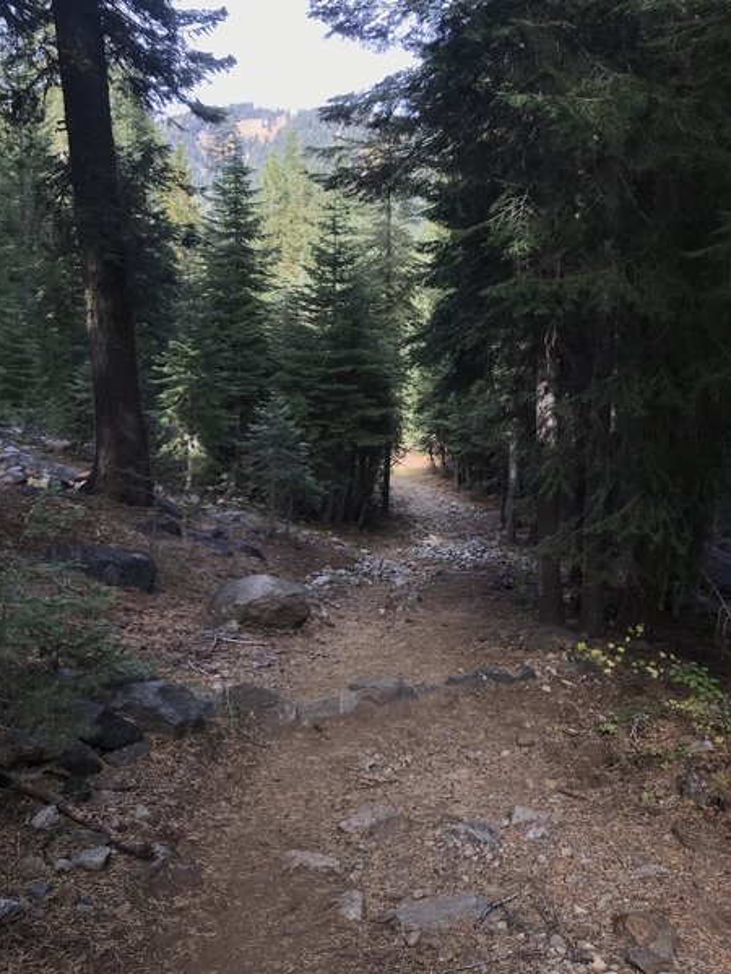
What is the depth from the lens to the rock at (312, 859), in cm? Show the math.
Edges: (285, 857), (340, 865)
Actual size across the line of sight ≈ 36.9 cm
Apparent size = √((340 - 285)² + (865 - 857)²) = 56 px
Focal length ≈ 740 px
Distance = focal length × actual size / apparent size = 740 × 36.9 / 56 = 487.6 cm
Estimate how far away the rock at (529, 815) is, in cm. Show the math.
Edges: (509, 817), (549, 815)
Actual size across the line of sight ≈ 29.6 cm
Apparent size = √((549 - 509)² + (817 - 815)²) = 40 px
Distance = focal length × actual size / apparent size = 740 × 29.6 / 40 = 547.6 cm
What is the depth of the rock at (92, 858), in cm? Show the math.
Edges: (71, 861), (112, 854)
Actual size across the line of sight ≈ 23.6 cm
Apparent size = √((112 - 71)² + (861 - 854)²) = 42 px
Distance = focal length × actual size / apparent size = 740 × 23.6 / 42 = 415.8 cm
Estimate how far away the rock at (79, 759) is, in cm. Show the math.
Edges: (55, 762), (102, 762)
Actual size across the line of sight ≈ 31.7 cm
Apparent size = 102 - 55 = 47 px
Distance = focal length × actual size / apparent size = 740 × 31.7 / 47 = 499.1 cm
